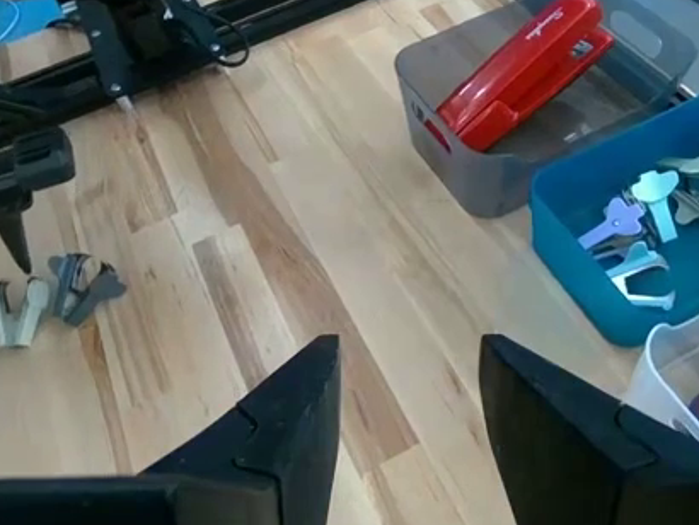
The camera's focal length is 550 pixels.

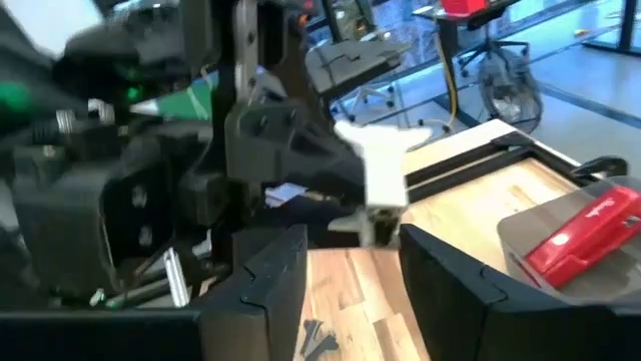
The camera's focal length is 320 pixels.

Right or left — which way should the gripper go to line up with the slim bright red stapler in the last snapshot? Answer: right
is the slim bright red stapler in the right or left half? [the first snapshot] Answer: right
